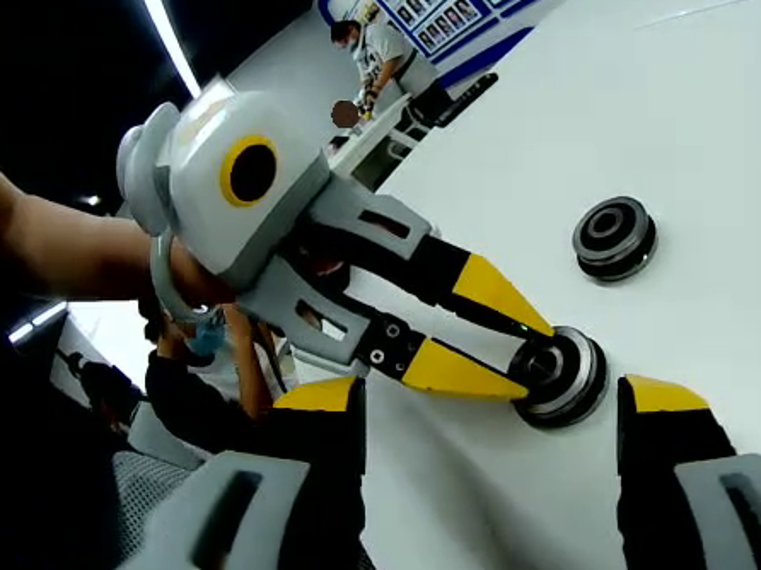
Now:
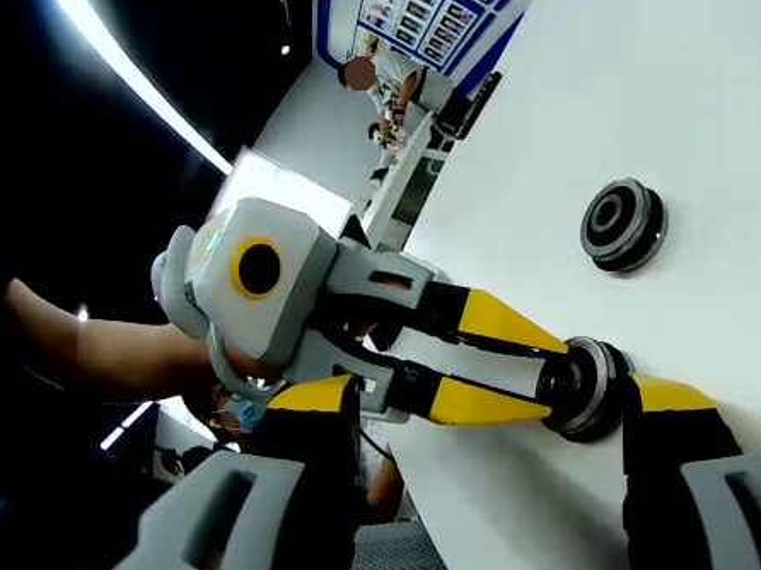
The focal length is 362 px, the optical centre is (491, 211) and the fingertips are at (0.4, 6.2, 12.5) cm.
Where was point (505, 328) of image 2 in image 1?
[500, 299]
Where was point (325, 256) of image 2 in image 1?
[316, 181]
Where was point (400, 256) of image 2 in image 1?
[397, 202]
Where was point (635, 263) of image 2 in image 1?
[619, 275]
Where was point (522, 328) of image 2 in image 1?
[516, 303]
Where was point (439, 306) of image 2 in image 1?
[432, 262]
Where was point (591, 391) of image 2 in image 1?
[570, 380]
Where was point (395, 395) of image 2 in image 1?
[366, 348]
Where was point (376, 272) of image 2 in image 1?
[367, 211]
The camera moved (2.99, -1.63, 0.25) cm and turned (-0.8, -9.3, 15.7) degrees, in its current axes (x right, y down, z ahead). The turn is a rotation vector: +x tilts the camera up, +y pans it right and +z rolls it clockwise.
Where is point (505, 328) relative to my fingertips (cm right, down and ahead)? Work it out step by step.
Match in image 1: (500, 299)
Lens distortion: small
Without the rotation = (500, 299) rotated by (0.8, 9.3, -15.7) degrees = (582, 282)
Parallax in x = 582 − 505 = 77 px
Pixels from centre = 582 − 491 = 91 px
Depth = (focal length × move right − pixels from centre × move ahead) / parallax = (362 × 2.99 − 91 × 0.25) / 77 = (1082.38 − 22.75) / 77 = 1059.63 / 77 = 13.8 cm
Right of the camera ≈ 0.6 cm
Down from the camera ≈ 4.6 cm
Offset = (right, down, depth) − fingertips = (0.6, 4.6, 13.8) − (0.4, 6.2, 12.5) = (0.2, -1.6, 1.3) cm
Between the fingers? maybe
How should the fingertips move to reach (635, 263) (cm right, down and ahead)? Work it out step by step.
Match in image 1: (619, 275)
Lens distortion: small
Without the rotation = (619, 275) rotated by (0.8, 9.3, -15.7) degrees = (702, 226)
Parallax in x = 702 − 635 = 67 px
Pixels from centre = 702 − 491 = 211 px
Depth = (focal length × move right − pixels from centre × move ahead) / parallax = (362 × 2.99 − 211 × 0.25) / 67 = (1082.38 − 52.75) / 67 = 1029.63 / 67 = 15.4 cm
Right of the camera ≈ 6.5 cm
Down from the camera ≈ 2.4 cm
Offset = (right, down, depth) − fingertips = (6.5, 2.4, 15.4) − (0.4, 6.2, 12.5) = (6.1, -3.8, 2.9) cm
Between the fingers? no
